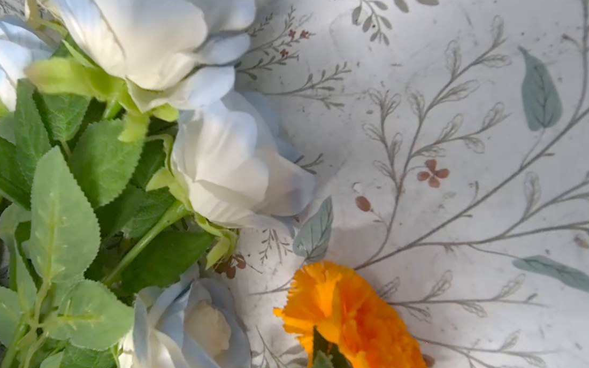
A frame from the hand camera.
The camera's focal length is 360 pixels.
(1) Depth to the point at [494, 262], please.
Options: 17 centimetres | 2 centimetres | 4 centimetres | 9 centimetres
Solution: 17 centimetres
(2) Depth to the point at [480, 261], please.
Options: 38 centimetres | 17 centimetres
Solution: 17 centimetres
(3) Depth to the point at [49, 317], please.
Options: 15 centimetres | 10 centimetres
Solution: 15 centimetres
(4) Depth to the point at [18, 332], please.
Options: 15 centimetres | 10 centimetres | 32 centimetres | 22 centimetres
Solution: 15 centimetres
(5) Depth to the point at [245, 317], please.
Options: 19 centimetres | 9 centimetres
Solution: 19 centimetres
